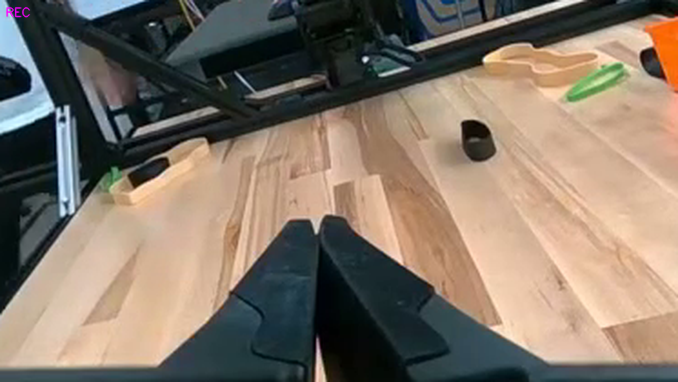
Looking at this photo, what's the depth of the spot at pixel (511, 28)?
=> 79.0 centimetres
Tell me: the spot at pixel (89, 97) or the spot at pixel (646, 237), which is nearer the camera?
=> the spot at pixel (646, 237)
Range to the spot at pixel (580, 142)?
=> 50.7 centimetres
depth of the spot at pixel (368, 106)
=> 72.3 centimetres
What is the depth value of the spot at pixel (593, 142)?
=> 50.1 centimetres
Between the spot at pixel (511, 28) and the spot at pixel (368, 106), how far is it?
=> 22.8 centimetres
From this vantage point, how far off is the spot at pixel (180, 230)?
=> 56.4 centimetres
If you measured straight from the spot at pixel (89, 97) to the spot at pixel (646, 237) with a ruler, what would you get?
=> 63.3 centimetres
